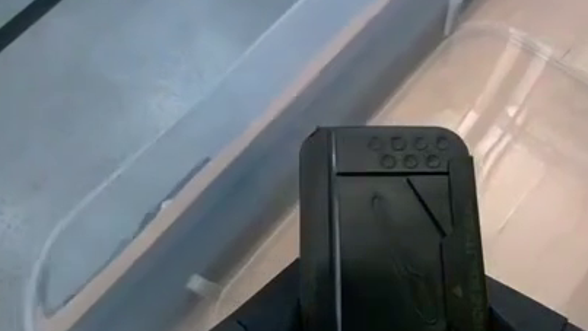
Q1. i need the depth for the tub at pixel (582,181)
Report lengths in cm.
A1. 16.4 cm.

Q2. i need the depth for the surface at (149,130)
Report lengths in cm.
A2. 117.3 cm.

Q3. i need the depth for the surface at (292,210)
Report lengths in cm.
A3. 17.3 cm.

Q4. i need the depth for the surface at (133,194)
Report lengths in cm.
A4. 17.2 cm.

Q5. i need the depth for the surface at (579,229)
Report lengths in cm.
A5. 15.7 cm.

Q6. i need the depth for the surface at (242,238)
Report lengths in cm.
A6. 16.8 cm.

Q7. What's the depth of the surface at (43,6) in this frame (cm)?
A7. 139.2 cm.

